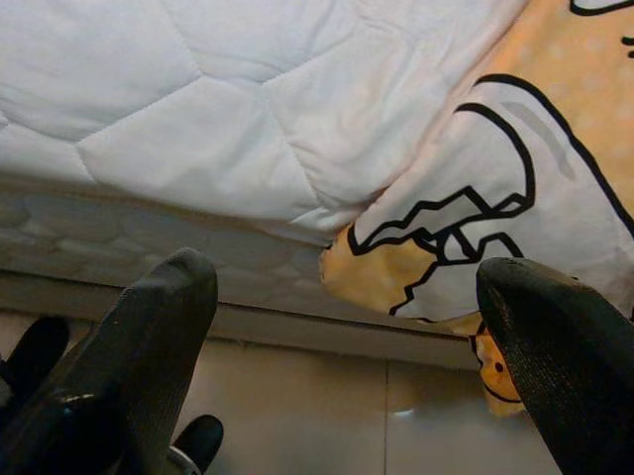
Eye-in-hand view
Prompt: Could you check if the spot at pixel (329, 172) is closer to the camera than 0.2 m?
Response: No

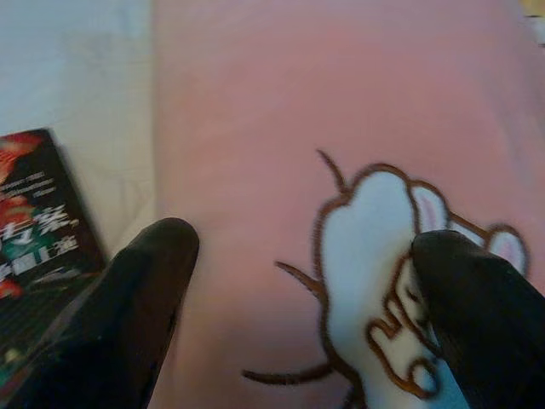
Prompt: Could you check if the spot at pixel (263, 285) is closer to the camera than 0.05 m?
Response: No

